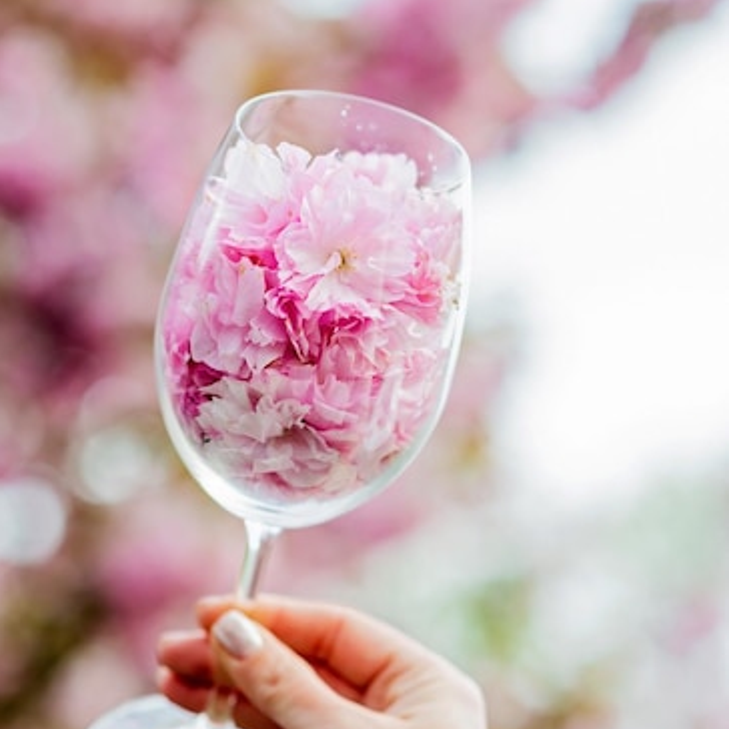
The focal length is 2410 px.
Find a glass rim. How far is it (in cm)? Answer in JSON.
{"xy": [365, 103], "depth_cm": 64.7}
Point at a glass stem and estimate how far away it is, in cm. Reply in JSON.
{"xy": [243, 591], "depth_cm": 70.5}
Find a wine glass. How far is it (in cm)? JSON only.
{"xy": [293, 397], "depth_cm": 60.8}
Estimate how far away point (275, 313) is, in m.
0.60
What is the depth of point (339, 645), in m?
0.72
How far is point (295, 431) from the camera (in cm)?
61.9
